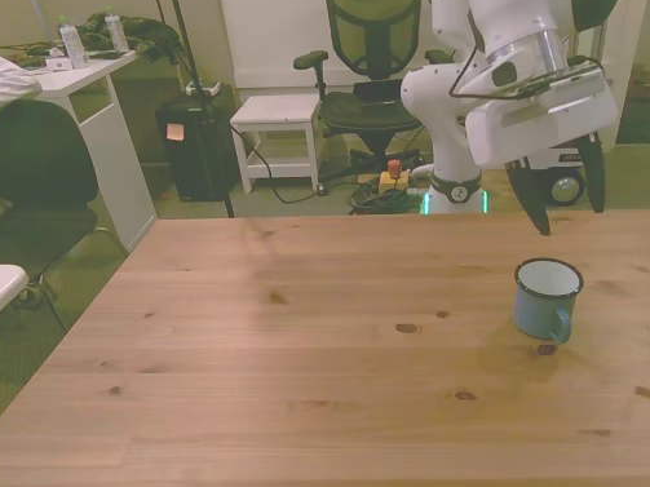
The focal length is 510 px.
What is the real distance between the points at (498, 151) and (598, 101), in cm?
15.9
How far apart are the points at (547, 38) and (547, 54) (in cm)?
1.9
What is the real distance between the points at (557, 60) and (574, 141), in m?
0.11
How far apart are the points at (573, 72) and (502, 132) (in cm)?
12.6
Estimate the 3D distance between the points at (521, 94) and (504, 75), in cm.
3.1
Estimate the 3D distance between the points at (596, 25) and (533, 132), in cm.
18.4
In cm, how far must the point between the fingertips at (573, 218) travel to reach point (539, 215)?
5.6
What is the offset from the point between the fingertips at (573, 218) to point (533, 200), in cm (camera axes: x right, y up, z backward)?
-5.9, 2.0, 3.0
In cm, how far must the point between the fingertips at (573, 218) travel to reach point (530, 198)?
7.2
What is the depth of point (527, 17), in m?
0.57
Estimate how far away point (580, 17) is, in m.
0.64
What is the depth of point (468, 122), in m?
0.60
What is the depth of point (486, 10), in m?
0.58
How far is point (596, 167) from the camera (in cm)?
63.8
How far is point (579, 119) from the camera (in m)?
0.62
